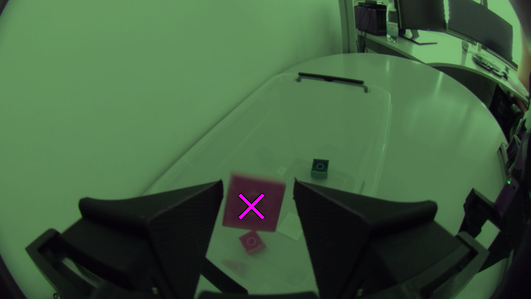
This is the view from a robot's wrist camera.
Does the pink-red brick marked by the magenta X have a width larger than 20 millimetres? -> yes
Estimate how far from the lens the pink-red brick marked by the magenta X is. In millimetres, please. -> approx. 98 millimetres
